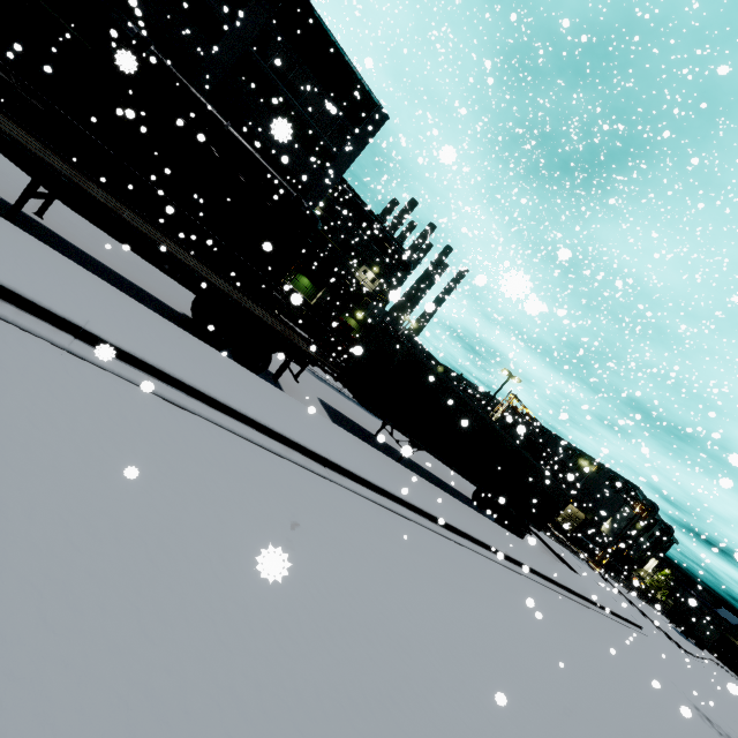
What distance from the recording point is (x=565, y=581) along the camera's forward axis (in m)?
17.4

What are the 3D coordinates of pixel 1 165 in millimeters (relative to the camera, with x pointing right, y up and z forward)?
(-10210, 5658, 10258)

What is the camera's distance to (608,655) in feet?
40.0

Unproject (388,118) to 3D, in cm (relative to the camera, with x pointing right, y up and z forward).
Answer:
(124, 1635, 2406)

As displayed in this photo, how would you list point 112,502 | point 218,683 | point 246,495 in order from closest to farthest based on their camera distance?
point 218,683 < point 112,502 < point 246,495

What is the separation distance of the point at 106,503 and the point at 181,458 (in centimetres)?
140

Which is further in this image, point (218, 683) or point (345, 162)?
point (345, 162)

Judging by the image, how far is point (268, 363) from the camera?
423 inches

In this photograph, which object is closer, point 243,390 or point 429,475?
point 243,390

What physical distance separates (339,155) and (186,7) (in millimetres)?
9800

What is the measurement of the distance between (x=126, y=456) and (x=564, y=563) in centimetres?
2968

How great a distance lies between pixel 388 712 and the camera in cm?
365

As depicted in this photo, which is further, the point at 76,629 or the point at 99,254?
the point at 99,254

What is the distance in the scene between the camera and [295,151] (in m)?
22.8

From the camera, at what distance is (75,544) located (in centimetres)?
286

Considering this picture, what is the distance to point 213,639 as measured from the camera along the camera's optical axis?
3010mm

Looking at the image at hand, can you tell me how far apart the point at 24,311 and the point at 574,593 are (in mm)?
21632

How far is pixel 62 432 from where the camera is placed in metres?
3.73

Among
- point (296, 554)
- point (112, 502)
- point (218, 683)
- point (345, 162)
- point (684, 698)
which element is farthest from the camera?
point (345, 162)

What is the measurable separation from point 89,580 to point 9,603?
1.56 ft

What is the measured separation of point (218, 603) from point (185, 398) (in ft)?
11.8

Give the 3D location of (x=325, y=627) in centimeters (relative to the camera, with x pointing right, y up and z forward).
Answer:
(-47, -283, 403)

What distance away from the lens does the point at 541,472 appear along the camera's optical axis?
19.1m
